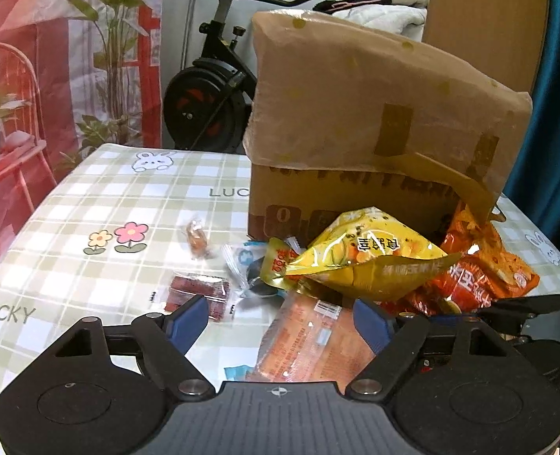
Quick one: depth of the checked counter at x=101, y=201? A rough figure will do. 337mm
the surface at x=404, y=368 vs the cardboard box at x=365, y=122, which is further away The cardboard box at x=365, y=122
Give me the depth of the surface at x=215, y=158. A rough figure will do. 462mm
